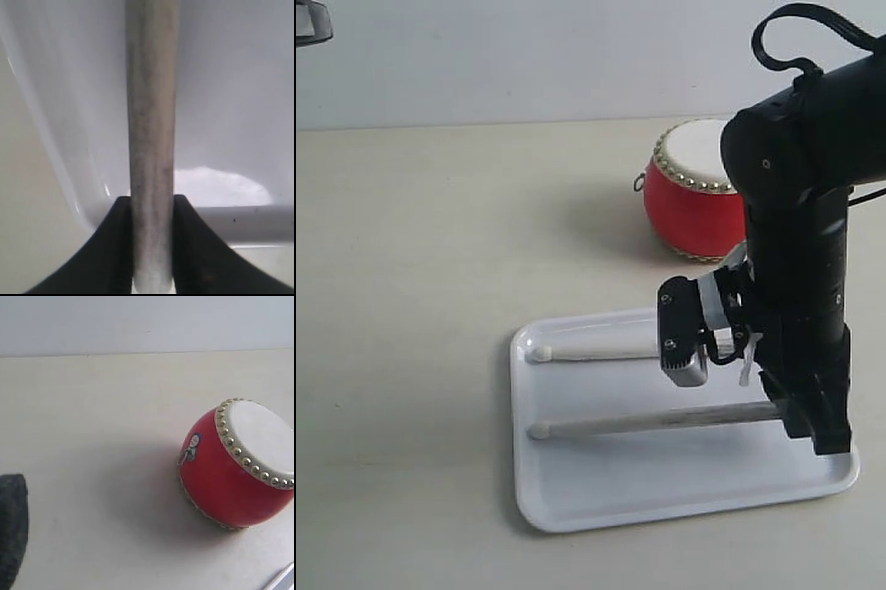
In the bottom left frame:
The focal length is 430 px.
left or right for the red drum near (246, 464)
right
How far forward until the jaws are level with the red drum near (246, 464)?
28.1 centimeters
